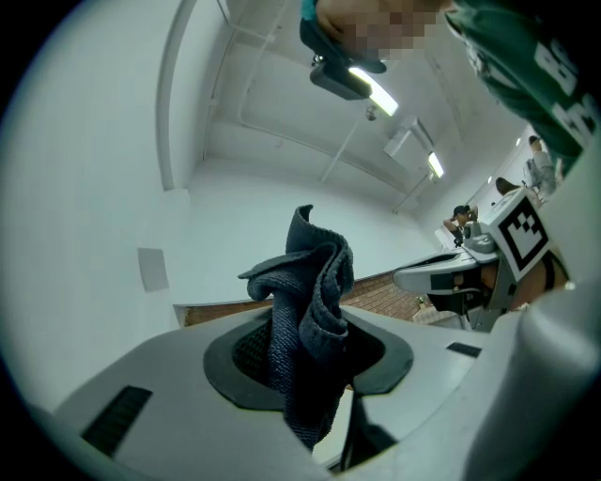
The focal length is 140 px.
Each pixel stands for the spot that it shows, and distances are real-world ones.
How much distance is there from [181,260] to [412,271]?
102.3 cm

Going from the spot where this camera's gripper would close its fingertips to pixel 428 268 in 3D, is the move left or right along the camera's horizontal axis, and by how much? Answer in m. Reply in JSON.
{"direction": "right", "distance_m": 0.142}

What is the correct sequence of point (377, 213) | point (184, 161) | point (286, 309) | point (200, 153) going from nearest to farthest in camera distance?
point (286, 309)
point (184, 161)
point (200, 153)
point (377, 213)

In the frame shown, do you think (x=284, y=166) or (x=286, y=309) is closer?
(x=286, y=309)

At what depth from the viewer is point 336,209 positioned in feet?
5.708

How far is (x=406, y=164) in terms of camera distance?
1.858 metres

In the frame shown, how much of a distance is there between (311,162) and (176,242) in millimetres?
1791

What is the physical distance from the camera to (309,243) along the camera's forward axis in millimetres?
104

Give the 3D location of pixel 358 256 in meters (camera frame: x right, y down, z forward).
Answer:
(0.554, 0.165, 1.400)

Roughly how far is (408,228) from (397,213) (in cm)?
42.3

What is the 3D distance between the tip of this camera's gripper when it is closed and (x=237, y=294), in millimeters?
803

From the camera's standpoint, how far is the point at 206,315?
2.375 ft

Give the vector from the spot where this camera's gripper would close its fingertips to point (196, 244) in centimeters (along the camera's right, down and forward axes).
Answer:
(-69.9, -2.2, 68.0)

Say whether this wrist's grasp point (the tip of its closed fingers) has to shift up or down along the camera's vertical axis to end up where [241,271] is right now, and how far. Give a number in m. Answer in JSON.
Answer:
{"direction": "down", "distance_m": 0.146}

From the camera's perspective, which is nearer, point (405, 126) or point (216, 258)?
point (216, 258)

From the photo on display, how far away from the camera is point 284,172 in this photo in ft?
5.796

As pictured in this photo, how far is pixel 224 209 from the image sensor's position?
1.045 metres

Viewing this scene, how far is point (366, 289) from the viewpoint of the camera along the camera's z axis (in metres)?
1.373

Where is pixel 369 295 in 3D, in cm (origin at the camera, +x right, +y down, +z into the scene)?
(67.8, 57.7, 134.6)

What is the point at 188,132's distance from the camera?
2.427ft

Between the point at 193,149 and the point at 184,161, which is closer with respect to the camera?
the point at 184,161

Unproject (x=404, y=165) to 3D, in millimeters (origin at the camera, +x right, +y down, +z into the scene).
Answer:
(1618, -1201, 1868)

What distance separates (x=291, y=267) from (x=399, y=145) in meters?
2.435

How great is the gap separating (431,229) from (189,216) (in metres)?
4.732

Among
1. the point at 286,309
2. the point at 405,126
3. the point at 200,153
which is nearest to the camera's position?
the point at 286,309

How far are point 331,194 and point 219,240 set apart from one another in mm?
1574

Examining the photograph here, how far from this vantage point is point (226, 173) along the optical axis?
1310 millimetres
